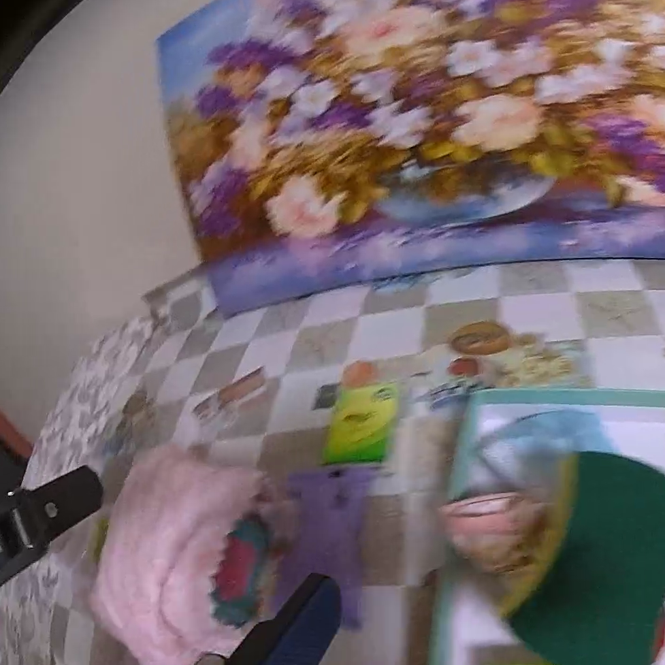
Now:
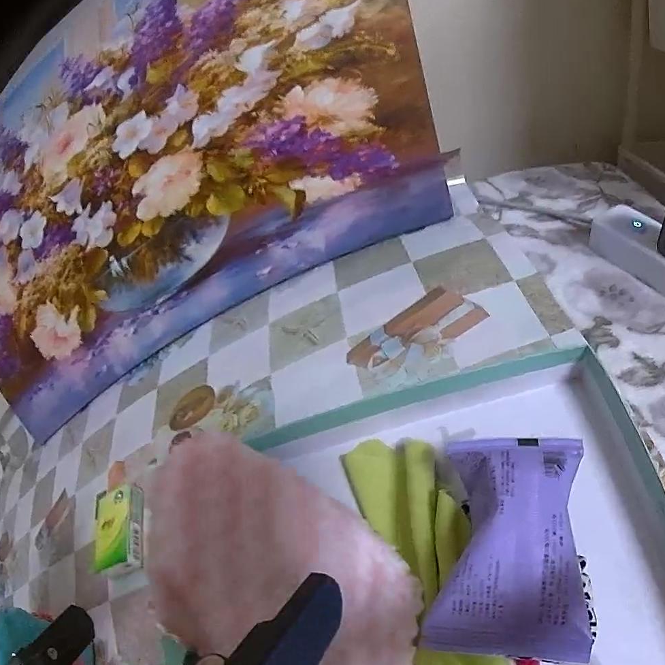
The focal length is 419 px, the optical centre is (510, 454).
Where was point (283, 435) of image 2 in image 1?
[628, 398]
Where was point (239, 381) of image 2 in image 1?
[546, 333]
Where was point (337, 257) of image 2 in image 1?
[636, 258]
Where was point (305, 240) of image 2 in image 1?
[615, 232]
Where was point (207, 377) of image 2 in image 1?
[497, 316]
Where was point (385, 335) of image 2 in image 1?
out of view
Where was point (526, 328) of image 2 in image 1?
out of view
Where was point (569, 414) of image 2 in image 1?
out of view
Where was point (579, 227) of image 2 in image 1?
out of view
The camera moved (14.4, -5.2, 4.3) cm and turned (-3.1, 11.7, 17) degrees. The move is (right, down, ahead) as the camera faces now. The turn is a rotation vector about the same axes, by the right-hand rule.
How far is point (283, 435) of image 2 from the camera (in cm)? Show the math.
Same point in image 1: (628, 398)
Lens distortion: too large to triangulate
Depth ≈ 22.7 cm
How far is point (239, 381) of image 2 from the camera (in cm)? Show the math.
Same point in image 1: (546, 333)
Lens distortion: too large to triangulate
Depth ≈ 27.6 cm
